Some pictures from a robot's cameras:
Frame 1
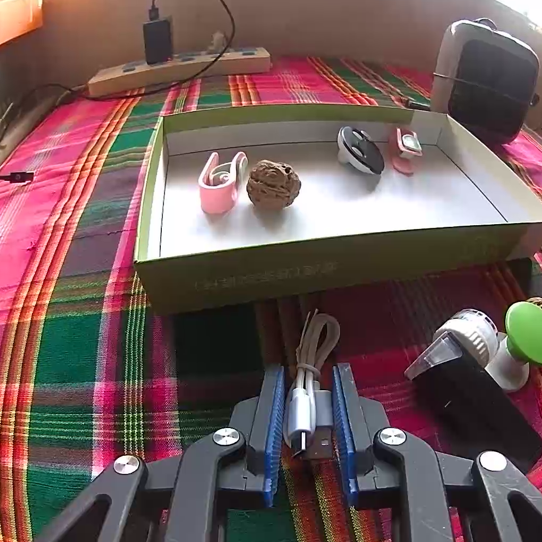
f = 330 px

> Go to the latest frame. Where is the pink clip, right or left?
Right
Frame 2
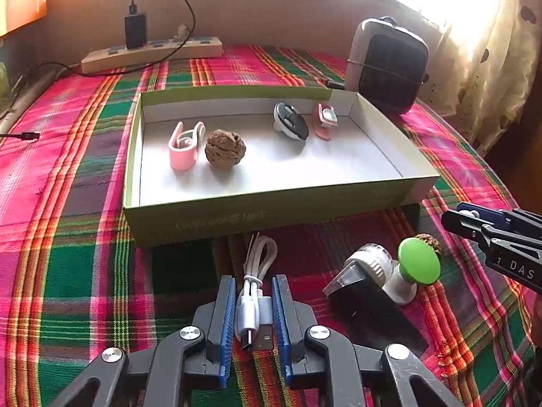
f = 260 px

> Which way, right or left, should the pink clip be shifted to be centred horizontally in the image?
Right
